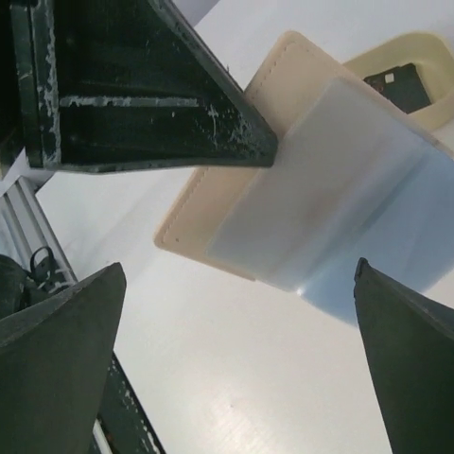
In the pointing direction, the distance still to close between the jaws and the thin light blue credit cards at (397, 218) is 4 centimeters.
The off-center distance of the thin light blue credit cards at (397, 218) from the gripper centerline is 7 centimeters right.
